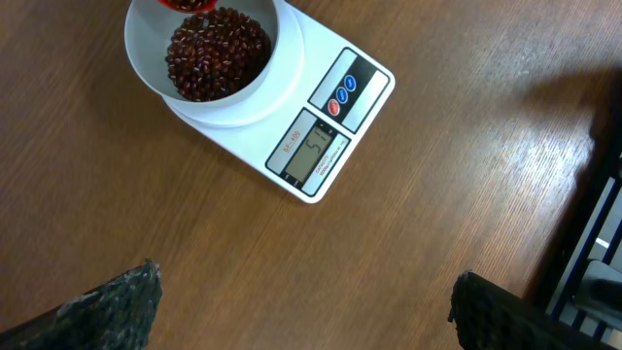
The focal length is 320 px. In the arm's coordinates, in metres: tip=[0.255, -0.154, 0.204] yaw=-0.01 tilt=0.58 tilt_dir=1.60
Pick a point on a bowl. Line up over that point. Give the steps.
Bowl: pixel (146, 67)
Going straight down, the gripper lands at: (316, 238)
Error right in the picture ≈ -0.135 m
Error up in the picture ≈ 0.138 m
Picture right, in the arm's axes = (cos(yaw), sin(yaw)) = (cos(-0.01), sin(-0.01)) = (1.000, -0.010)
Picture up, in the arm's axes = (-sin(yaw), cos(yaw)) = (0.010, 1.000)
Move = error right · picture right + error up · picture up = -0.135 · (1.000, -0.010) + 0.138 · (0.010, 1.000) = (-0.134, 0.139) m
Goal = tip + move = (0.255, -0.154) + (-0.134, 0.139) = (0.121, -0.015) m
Distance to move = √((-0.134)² + 0.139²) = 0.193 m
Lined up before the move (within 0.02 m)? 0.193 ≥ 0.02, so no
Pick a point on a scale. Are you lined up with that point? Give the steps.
Scale: pixel (326, 136)
Going straight down, the gripper lands at: (316, 238)
Error right in the picture ≈ 0.009 m
Error up in the picture ≈ 0.096 m
Picture right, in the arm's axes = (cos(yaw), sin(yaw)) = (cos(-0.01), sin(-0.01)) = (1.000, -0.010)
Picture up, in the arm's axes = (-sin(yaw), cos(yaw)) = (0.010, 1.000)
Move = error right · picture right + error up · picture up = 0.009 · (1.000, -0.010) + 0.096 · (0.010, 1.000) = (0.010, 0.096) m
Goal = tip + move = (0.255, -0.154) + (0.010, 0.096) = (0.265, -0.058) m
Distance to move = √(0.010² + 0.096²) = 0.097 m
Lined up (within 0.02 m)? 0.097 ≥ 0.02, so no
